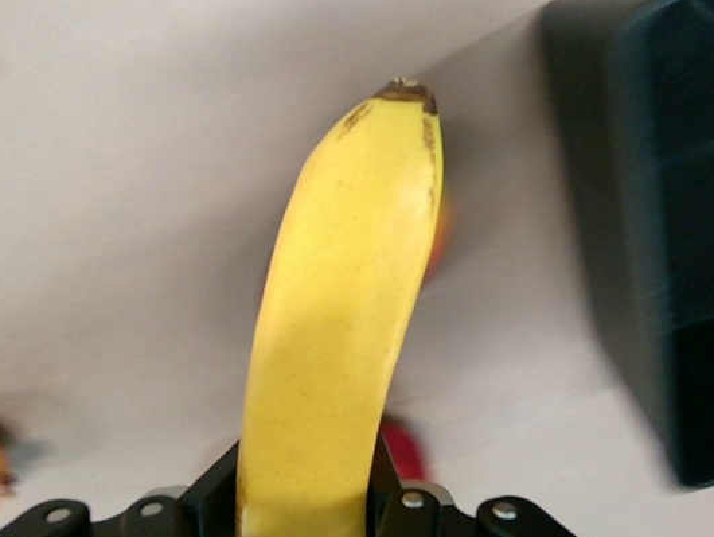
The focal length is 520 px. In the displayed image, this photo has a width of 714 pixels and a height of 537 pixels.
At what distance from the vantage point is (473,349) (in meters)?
0.343

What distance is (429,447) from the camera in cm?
38.8

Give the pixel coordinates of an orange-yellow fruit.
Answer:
(443,236)

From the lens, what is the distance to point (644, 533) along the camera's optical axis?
0.465 m

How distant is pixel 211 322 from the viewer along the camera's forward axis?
316mm

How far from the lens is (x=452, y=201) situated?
289 mm

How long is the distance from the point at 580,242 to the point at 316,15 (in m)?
0.190

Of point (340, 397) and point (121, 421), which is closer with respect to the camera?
point (340, 397)

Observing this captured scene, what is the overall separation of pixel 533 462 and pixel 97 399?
32.0 centimetres

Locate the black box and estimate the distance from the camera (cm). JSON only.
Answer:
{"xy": [675, 244], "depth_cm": 31.3}

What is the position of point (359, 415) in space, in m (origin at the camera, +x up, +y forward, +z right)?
(-0.033, 0.117, 0.001)

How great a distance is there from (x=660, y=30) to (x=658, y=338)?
5.82 inches

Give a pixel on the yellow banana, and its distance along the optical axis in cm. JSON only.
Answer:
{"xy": [339, 335], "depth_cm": 11.1}

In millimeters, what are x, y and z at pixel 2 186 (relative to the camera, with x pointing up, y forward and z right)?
(43, 263, -184)

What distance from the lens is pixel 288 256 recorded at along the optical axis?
111mm

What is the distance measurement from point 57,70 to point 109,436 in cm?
24.4

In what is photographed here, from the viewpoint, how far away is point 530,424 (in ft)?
1.256

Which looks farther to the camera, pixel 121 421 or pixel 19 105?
pixel 121 421

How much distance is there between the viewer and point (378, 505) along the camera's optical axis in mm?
123

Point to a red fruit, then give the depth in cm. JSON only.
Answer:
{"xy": [404, 446], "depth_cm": 34.9}

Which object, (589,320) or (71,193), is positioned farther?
(589,320)
